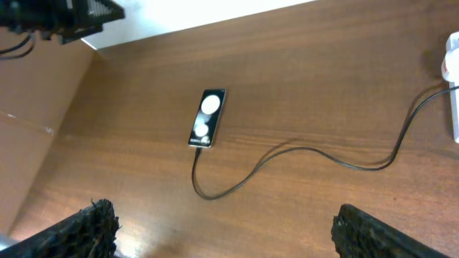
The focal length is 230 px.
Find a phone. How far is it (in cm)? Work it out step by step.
Location: (211, 106)
Endpoints: (199, 147), (215, 89)
Size in the image = sqrt((215 - 199)^2 + (147 - 89)^2) = 60 px
Physical size: about 16.5 cm
Distance = focal length * physical size / size in the image = 230 * 16.5 / 60 = 63.2 cm
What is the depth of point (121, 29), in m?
0.904
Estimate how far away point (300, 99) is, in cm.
52.2
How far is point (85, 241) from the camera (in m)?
0.076
